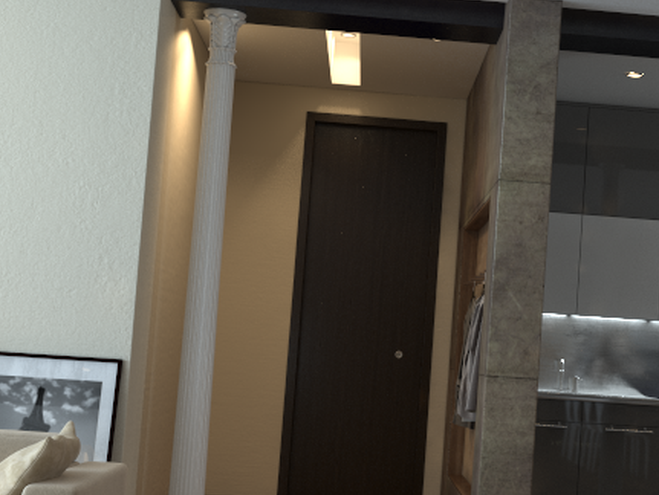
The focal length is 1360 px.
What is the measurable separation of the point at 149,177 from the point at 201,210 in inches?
16.7

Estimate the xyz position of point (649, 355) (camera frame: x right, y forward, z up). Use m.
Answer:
(2.37, 9.87, -0.80)

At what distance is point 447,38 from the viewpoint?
7.64m

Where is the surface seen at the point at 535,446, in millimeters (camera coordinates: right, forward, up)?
(1392, 9061, -1349)

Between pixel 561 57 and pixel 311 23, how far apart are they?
1687mm

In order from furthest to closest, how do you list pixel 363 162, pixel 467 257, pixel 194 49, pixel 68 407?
pixel 363 162
pixel 467 257
pixel 194 49
pixel 68 407

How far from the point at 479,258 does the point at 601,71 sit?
150 centimetres

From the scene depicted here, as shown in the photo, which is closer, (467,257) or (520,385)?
(520,385)

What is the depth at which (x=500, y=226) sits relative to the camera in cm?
690

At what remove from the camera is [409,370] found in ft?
32.4

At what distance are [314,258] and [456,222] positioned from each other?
1069mm

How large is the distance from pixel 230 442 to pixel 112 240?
10.4ft

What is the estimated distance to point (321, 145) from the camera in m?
10.0

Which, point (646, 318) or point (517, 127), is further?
point (646, 318)

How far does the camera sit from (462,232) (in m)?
9.37

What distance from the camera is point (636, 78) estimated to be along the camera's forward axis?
870 cm

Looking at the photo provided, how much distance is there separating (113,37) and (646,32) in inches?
111

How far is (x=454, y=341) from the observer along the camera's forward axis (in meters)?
9.35

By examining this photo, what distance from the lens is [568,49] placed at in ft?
25.0

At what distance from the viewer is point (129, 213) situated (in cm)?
696

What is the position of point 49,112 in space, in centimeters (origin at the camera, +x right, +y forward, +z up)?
(-139, 701, 68)

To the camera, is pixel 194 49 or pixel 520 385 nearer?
pixel 520 385

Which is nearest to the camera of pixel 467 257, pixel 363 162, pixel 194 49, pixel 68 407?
pixel 68 407
